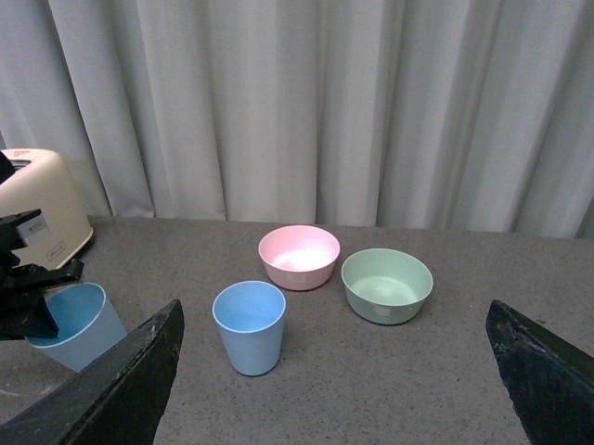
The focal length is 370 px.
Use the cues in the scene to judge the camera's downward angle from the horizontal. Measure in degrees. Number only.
30

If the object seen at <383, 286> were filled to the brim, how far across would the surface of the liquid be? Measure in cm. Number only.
11.5

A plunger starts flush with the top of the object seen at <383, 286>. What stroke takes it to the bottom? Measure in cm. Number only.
4.5

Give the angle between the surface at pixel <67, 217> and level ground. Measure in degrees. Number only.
87

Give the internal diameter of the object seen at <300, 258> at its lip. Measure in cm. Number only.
11.9

